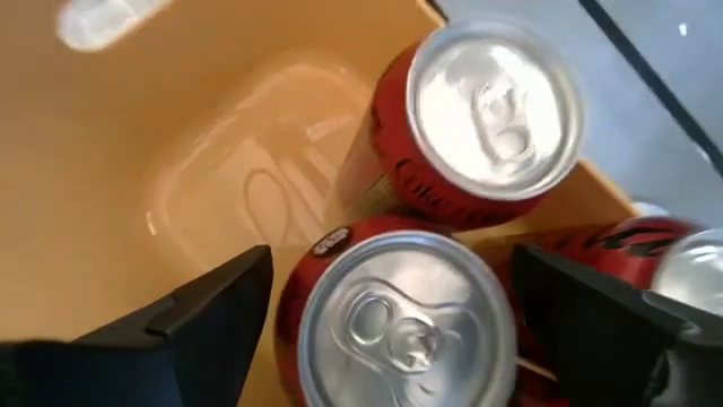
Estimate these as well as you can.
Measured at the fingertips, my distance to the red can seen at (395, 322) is 23 millimeters.
